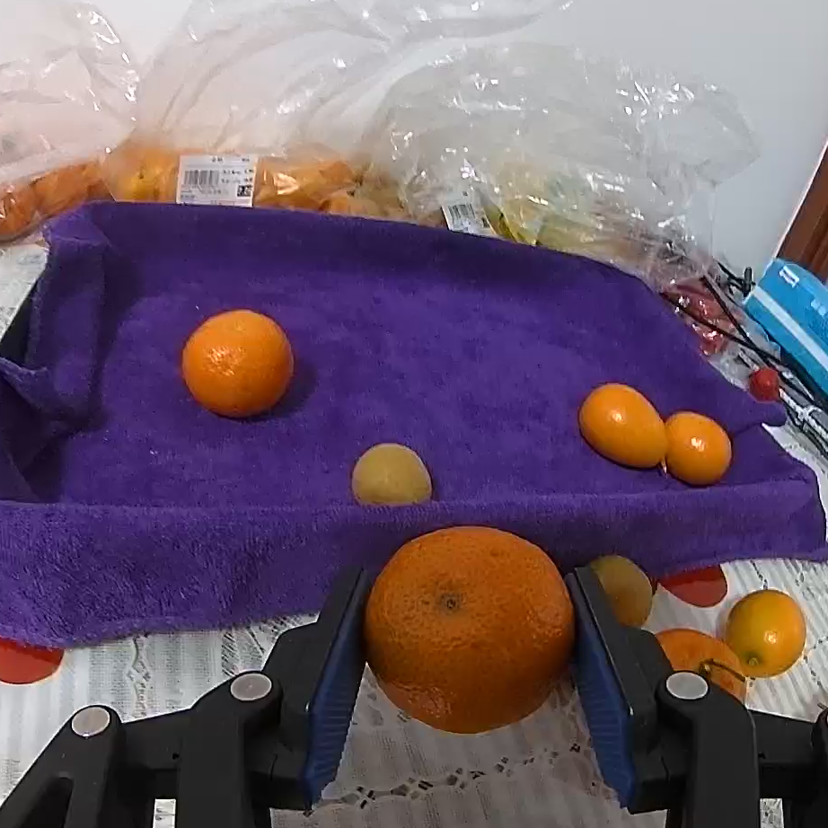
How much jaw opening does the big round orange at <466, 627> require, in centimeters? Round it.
It measures about 4 cm.

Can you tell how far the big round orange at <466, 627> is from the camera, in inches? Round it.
The depth is 4 in.

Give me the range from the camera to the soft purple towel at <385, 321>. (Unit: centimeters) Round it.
27 cm or so.

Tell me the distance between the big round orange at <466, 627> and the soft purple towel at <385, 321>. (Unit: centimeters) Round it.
Approximately 20 cm.

